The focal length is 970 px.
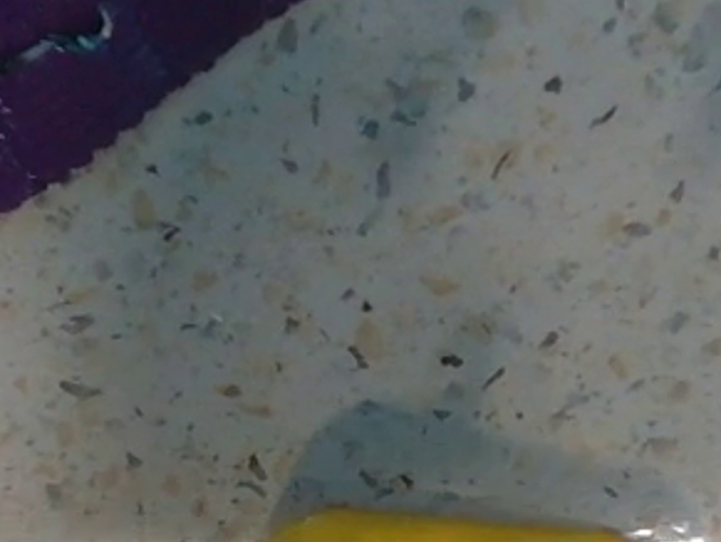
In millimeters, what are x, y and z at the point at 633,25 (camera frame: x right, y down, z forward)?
(27, -25, 101)

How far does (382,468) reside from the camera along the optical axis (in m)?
0.107

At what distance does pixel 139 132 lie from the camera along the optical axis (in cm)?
10.0

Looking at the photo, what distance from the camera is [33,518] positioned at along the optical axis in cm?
10.6

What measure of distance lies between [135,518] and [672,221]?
6.7cm

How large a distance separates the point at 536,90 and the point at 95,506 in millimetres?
65

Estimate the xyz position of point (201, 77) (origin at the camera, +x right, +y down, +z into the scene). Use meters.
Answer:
(-0.016, -0.020, 0.100)

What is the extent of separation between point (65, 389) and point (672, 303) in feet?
0.217

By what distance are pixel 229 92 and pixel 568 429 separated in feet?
0.168

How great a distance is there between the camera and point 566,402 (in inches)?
4.21

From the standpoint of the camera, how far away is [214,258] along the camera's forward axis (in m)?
0.103

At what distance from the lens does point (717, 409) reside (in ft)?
0.354

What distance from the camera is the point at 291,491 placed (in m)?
0.107

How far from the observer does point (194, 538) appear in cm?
10.7

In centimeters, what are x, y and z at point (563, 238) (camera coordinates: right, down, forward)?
(2.1, -0.3, 10.4)

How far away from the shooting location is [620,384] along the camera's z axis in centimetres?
10.7

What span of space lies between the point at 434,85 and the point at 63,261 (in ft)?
0.141

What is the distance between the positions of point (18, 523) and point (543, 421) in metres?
0.060
